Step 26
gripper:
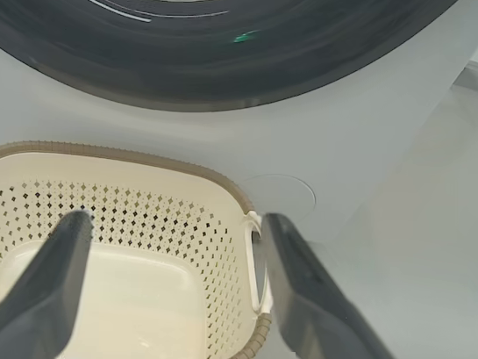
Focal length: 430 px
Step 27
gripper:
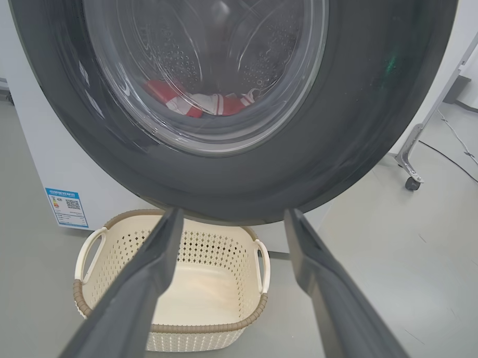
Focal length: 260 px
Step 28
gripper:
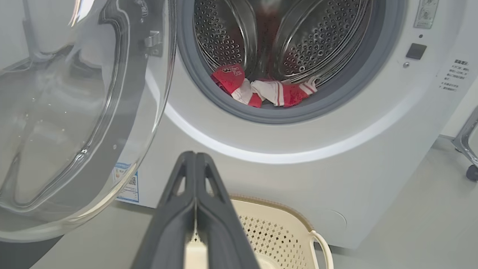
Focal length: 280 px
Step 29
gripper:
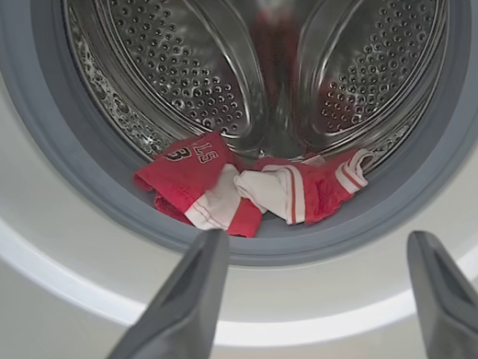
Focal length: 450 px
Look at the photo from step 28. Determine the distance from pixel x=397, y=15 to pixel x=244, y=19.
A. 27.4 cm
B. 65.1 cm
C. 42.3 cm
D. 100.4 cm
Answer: C
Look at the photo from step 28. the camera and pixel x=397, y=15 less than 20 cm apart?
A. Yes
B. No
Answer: B
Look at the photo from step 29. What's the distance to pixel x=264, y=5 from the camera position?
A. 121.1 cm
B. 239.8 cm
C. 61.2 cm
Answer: C
